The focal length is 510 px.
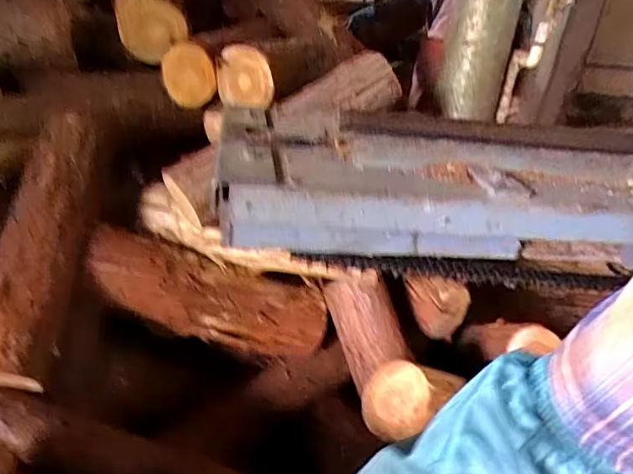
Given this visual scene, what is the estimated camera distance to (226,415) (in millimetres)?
1027

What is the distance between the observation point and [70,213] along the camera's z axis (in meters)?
0.874

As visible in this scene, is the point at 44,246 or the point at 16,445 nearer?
the point at 16,445

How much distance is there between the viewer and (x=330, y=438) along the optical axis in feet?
3.361

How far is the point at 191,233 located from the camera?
1.025m

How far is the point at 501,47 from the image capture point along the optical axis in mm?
1296

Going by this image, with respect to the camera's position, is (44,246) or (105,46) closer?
(44,246)

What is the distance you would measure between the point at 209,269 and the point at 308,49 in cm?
80.9

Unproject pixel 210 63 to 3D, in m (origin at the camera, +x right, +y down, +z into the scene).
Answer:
(-0.229, -0.371, 1.100)

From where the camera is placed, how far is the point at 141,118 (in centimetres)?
120.5

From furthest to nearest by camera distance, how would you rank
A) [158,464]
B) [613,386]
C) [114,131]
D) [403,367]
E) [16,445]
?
[114,131]
[403,367]
[158,464]
[16,445]
[613,386]

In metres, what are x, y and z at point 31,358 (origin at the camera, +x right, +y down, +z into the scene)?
(-0.438, 0.187, 0.765)

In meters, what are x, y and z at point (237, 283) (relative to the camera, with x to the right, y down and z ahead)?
(-0.161, 0.096, 1.032)

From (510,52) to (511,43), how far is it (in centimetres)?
2.5

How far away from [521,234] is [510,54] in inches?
36.41

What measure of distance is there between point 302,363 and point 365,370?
14.8 cm

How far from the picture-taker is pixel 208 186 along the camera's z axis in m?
0.851

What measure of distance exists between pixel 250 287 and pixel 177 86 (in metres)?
0.533

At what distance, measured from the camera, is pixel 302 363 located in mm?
1128

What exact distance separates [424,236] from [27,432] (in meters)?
0.661

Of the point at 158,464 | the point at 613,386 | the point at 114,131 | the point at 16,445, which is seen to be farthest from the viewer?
the point at 114,131

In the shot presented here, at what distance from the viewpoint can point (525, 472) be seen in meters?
0.260

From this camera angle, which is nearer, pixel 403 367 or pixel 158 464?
pixel 158 464
